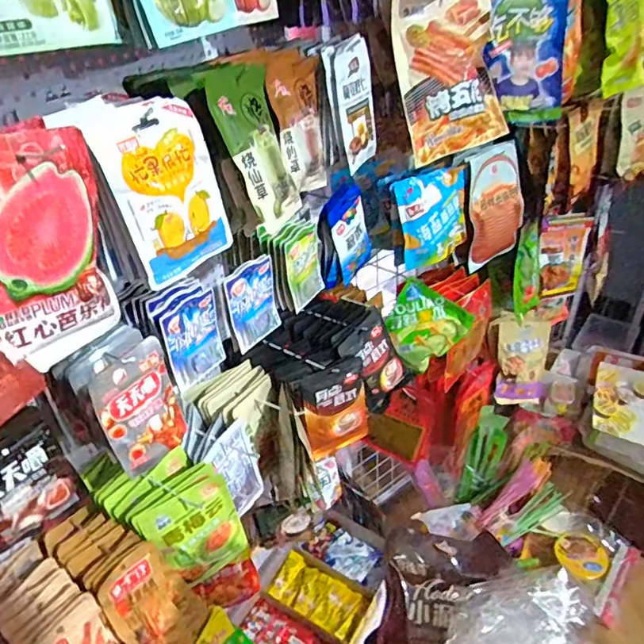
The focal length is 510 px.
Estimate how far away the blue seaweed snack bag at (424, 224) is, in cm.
90.7
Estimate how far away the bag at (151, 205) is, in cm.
48.4
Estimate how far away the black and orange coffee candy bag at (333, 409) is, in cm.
84.7
